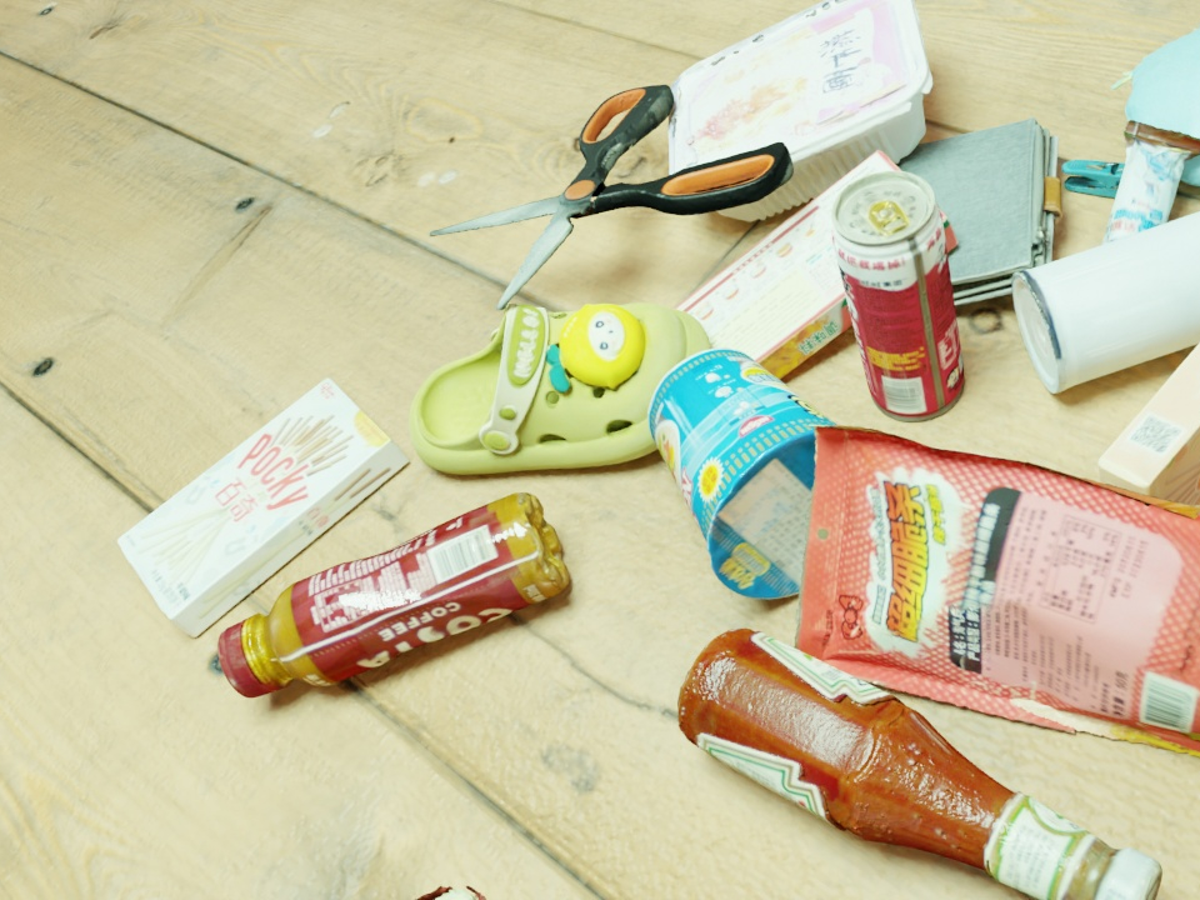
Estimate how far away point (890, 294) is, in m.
0.557
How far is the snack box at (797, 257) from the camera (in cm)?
66.2
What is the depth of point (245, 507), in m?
0.670
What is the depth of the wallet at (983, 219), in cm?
67.8
